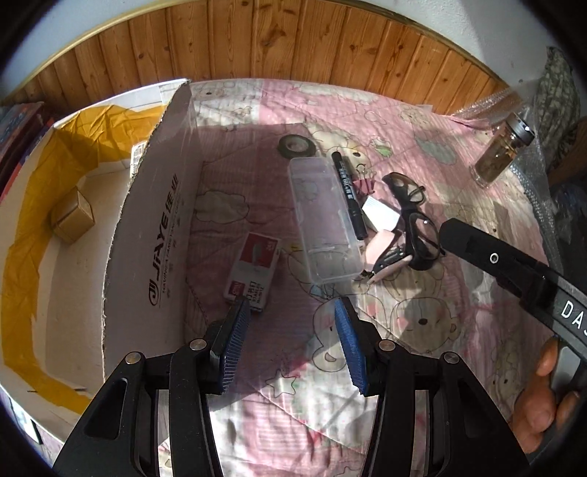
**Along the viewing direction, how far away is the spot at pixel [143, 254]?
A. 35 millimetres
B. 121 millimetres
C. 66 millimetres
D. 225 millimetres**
B

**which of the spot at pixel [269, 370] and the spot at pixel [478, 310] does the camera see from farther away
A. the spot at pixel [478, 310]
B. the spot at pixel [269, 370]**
A

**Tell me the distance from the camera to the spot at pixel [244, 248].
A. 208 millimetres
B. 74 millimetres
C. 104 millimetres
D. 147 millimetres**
A

